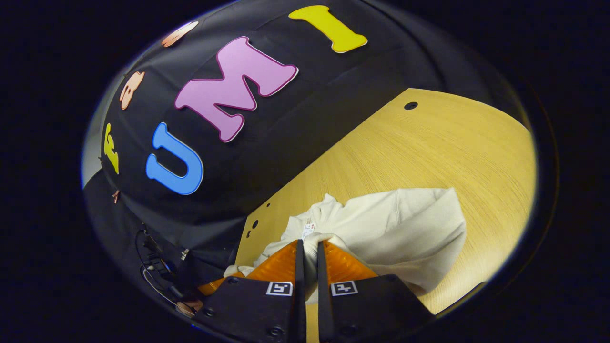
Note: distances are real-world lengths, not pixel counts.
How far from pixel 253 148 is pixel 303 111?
0.719 ft

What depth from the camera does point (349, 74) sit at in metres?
0.429

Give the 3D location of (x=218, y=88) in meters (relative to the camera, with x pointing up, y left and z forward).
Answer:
(0.297, 0.264, 0.335)

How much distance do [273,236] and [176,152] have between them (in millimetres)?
503

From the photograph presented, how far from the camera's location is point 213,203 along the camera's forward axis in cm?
57.5

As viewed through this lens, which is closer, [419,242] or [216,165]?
[419,242]

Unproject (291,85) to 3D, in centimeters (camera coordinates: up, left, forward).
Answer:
(32.8, 4.4, 41.2)

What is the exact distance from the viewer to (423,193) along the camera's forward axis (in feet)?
0.718

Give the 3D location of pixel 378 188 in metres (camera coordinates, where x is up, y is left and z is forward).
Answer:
(-0.036, -0.172, 0.333)

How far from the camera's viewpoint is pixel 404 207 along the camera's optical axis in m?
0.235

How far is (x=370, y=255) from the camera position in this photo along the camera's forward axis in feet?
0.727

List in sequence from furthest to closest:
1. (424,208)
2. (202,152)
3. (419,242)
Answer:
(202,152), (424,208), (419,242)

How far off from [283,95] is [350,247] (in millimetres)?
508

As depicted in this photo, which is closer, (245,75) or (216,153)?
(245,75)

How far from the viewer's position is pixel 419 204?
0.700ft

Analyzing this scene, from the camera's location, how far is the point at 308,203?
50.7 centimetres

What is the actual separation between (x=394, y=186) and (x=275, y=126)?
1.324 feet

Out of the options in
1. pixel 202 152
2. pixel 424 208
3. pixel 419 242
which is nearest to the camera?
pixel 419 242

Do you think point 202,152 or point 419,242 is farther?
point 202,152

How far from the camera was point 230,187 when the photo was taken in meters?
0.558

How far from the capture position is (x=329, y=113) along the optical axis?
0.501 meters

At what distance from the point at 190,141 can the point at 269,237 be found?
0.493m

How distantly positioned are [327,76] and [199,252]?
1.144m
